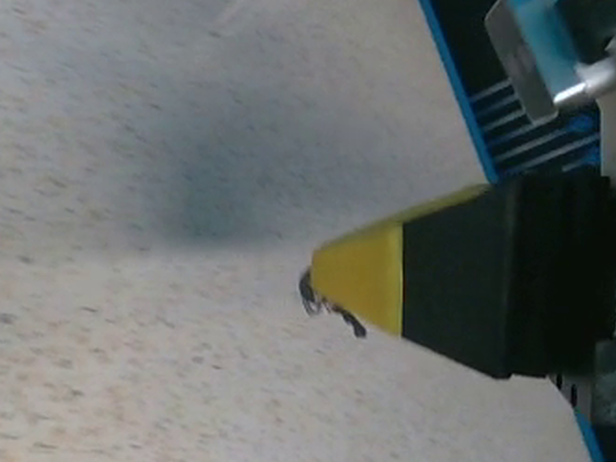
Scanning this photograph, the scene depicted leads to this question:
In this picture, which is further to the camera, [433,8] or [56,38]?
[433,8]

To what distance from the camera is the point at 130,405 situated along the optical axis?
28.0 cm

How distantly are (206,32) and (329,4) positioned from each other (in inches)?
7.71

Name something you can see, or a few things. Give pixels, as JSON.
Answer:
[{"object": "key", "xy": [357, 327]}]

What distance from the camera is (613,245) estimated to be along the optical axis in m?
0.214

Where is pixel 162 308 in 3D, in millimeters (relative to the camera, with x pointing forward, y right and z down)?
(314, -65, 34)

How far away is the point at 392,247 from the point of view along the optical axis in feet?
0.736

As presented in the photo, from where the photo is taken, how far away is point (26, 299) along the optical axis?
25.8 cm

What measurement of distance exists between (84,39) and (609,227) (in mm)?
243

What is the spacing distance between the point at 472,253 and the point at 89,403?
0.490 ft

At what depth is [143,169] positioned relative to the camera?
337 mm

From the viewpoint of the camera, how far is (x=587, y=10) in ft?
0.717

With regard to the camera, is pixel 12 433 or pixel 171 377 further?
pixel 171 377

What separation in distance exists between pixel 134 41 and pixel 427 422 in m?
0.294

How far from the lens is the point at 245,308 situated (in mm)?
361

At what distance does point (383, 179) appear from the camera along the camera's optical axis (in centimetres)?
54.9

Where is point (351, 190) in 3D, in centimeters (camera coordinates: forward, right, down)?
(50.3, 2.9, -2.8)

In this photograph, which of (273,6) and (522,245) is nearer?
(522,245)
